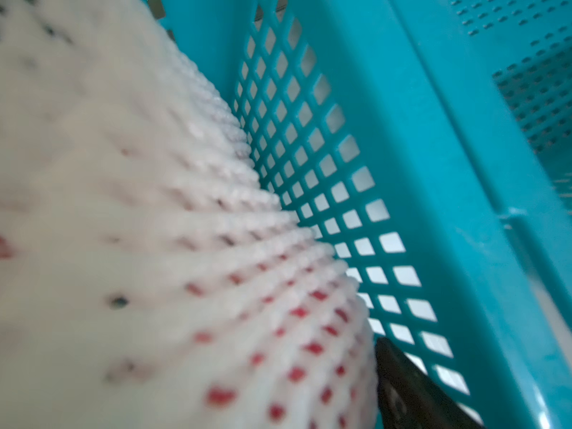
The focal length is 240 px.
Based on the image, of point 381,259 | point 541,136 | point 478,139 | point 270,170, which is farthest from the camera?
point 541,136

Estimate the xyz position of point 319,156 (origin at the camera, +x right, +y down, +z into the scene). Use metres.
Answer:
(0.013, -0.022, 0.099)

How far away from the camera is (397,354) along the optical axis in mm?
82

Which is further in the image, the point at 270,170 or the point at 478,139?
the point at 270,170

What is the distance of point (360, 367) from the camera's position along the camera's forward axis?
0.249ft

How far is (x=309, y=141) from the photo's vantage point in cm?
10.1

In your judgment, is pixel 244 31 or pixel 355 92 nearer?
pixel 355 92

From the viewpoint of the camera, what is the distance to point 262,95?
117 millimetres

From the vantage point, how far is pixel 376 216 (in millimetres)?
84

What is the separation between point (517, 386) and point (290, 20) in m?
0.12

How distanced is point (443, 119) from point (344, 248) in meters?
0.06

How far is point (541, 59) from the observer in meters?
0.21

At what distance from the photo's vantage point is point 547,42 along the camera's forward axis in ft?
0.70

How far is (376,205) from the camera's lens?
0.08 meters

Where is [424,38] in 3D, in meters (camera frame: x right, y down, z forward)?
(0.039, -0.047, 0.071)

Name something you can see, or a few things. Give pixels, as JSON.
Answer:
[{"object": "foam net", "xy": [112, 222]}]

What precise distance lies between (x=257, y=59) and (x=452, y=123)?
8.3 cm

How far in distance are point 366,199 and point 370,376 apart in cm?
5.3
